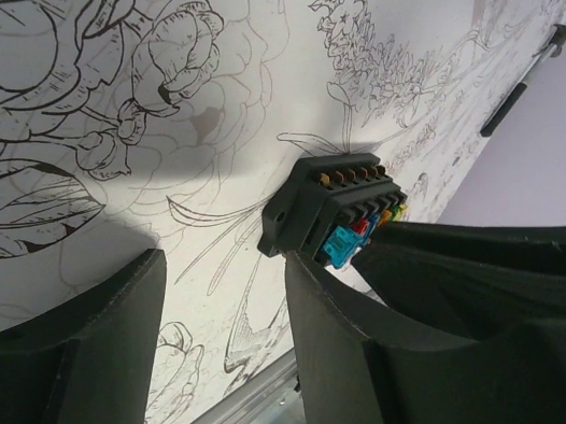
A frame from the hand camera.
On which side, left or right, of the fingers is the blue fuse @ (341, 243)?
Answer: Right.
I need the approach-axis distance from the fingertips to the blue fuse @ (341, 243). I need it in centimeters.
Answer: 3.4 cm.
